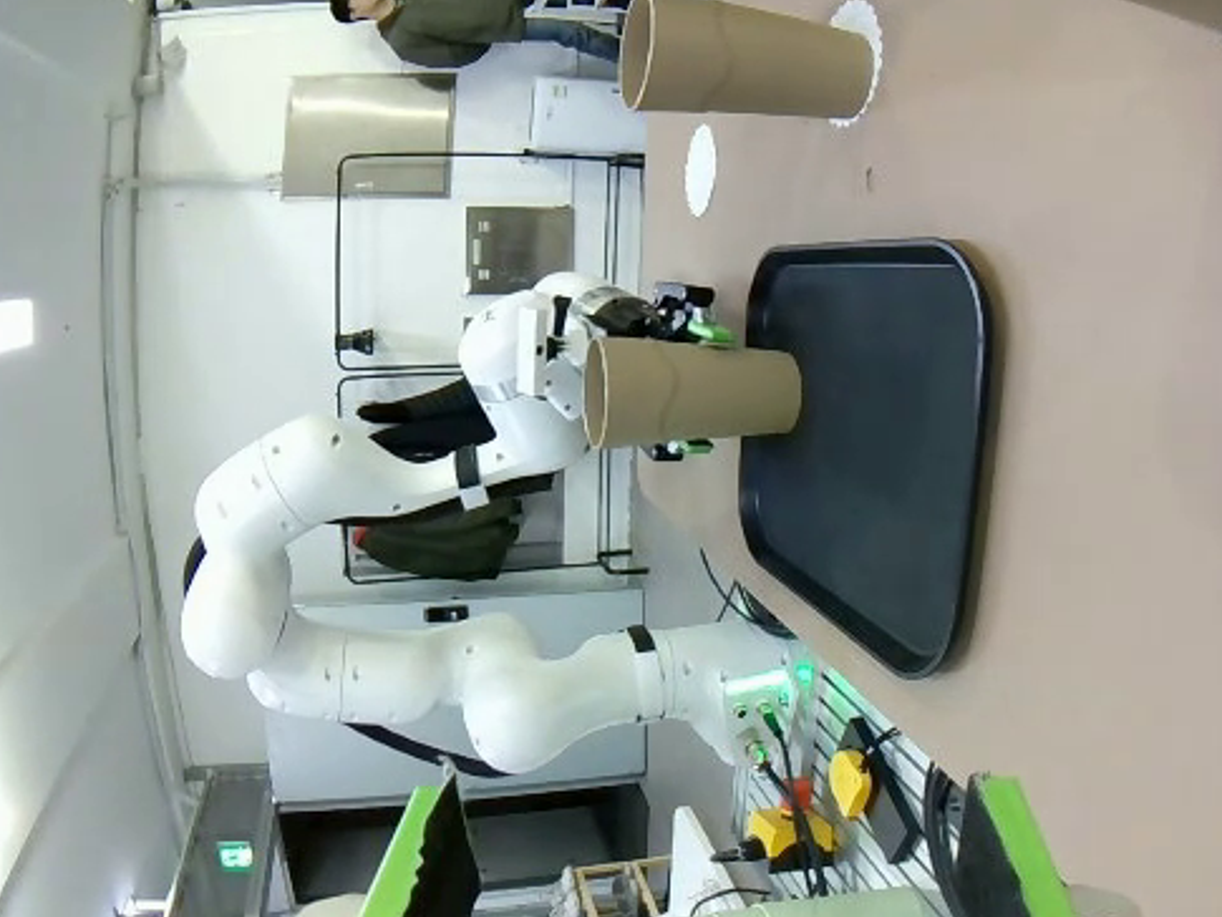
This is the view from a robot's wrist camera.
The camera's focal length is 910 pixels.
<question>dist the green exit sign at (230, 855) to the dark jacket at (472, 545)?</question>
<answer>Roughly 81 inches</answer>
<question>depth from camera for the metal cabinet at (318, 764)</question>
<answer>Roughly 167 inches</answer>
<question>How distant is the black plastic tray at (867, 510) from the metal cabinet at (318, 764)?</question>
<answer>Roughly 168 inches</answer>
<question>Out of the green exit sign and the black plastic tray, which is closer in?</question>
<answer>The black plastic tray</answer>
